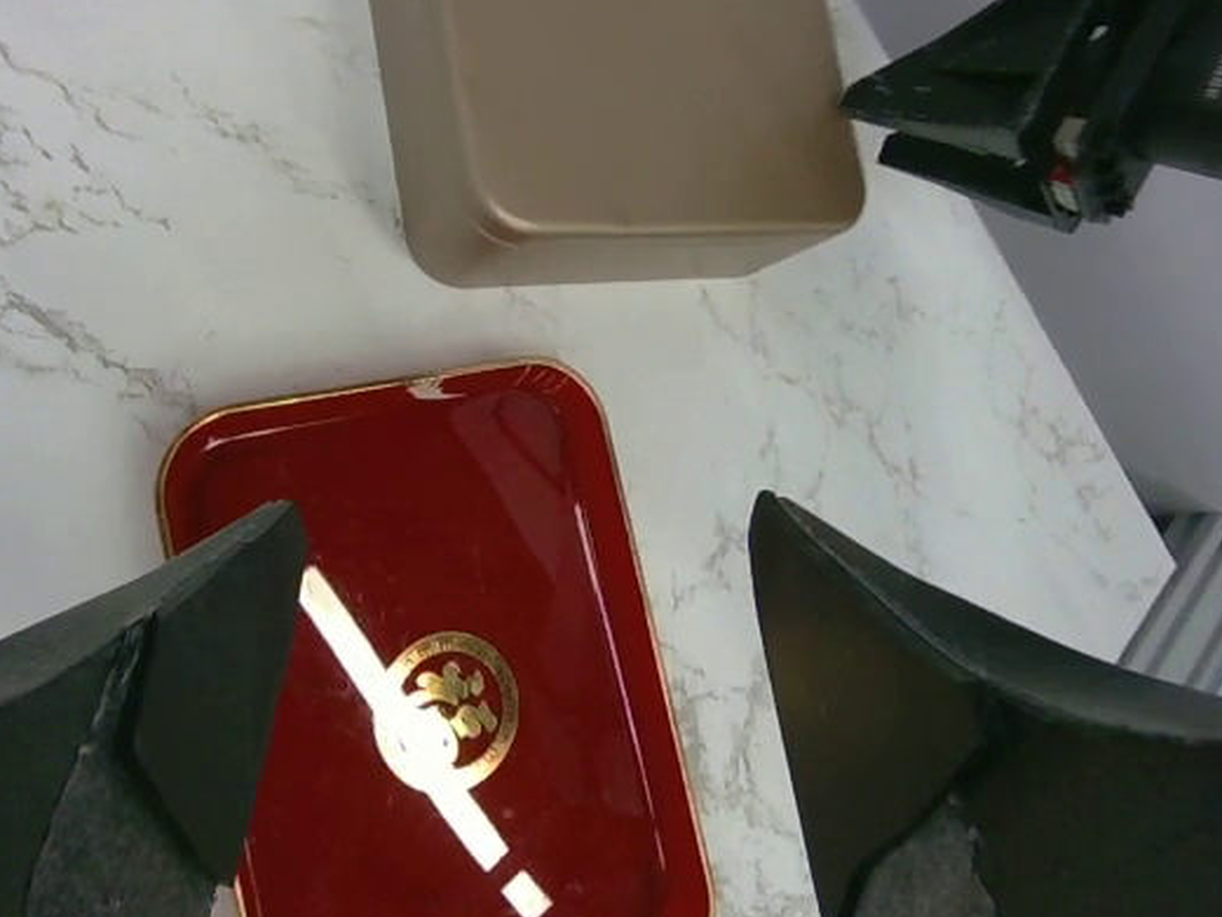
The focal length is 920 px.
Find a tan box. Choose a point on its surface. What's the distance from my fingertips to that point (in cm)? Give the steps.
Where the fingertips would meet: at (521, 523), depth ~ 14.9 cm
Tan box: at (603, 29), depth ~ 33.5 cm
Ahead = object depth - fingertip depth = 33.5 - 14.9 = 18.6 cm
Right of the fingertips ~ 2.8 cm
Down from the fingertips ~ -15.7 cm
Distance = sqrt(ahead**2 + right**2 + down**2) = sqrt(18.6**2 + 2.8**2 + (-15.7)**2) = 24.5 cm
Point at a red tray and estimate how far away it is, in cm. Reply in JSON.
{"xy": [505, 822], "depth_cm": 33.5}
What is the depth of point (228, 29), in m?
0.341
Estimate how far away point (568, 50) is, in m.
0.326
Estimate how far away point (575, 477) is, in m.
0.369
